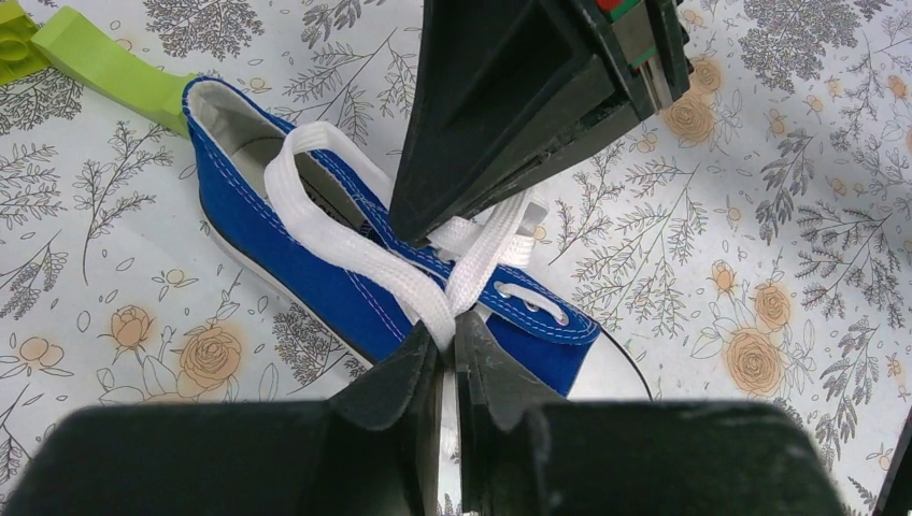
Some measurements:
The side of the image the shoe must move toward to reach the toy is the left.
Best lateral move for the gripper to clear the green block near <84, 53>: right.
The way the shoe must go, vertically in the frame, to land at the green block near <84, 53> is up.
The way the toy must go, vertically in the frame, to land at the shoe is down.
